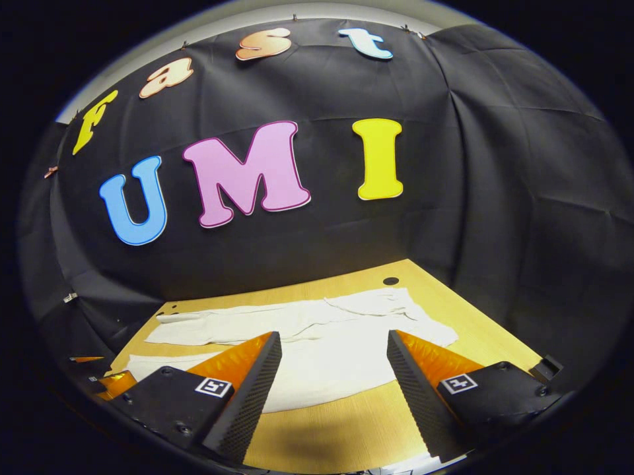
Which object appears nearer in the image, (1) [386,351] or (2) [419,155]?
(1) [386,351]

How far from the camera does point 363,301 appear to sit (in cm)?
55.6

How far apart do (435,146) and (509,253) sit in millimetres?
513

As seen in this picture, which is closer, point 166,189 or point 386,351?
point 386,351

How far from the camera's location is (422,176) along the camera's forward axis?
25.16 inches

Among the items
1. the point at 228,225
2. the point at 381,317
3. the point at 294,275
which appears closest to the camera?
the point at 381,317

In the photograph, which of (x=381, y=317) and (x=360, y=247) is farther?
(x=360, y=247)

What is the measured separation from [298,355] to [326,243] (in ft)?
1.31

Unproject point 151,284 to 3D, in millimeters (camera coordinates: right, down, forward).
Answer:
(-638, 196, 609)

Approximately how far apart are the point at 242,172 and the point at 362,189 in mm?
359

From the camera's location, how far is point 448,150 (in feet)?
2.00

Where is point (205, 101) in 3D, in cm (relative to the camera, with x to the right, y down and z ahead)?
(-33.7, -45.5, 43.7)

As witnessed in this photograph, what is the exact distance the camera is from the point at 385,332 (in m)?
0.41

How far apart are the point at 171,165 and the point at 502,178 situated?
1068 mm

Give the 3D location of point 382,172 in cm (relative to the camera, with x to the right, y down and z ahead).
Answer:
(20.3, -23.3, 61.3)

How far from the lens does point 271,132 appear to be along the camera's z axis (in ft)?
1.70

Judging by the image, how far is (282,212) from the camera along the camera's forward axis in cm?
60.8

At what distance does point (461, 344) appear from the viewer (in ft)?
1.00

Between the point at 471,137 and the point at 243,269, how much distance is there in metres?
0.99

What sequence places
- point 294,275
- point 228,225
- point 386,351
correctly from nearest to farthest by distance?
point 386,351
point 228,225
point 294,275

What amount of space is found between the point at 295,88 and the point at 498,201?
78.6cm

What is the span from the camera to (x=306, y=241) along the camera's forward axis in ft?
2.17

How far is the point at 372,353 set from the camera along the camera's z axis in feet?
1.18
